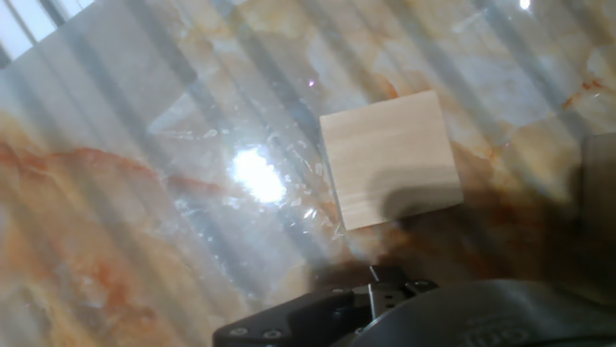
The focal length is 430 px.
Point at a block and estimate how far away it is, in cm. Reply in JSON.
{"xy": [390, 157], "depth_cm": 21.6}
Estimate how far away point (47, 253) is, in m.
0.27
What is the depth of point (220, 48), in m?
0.28
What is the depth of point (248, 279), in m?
0.27
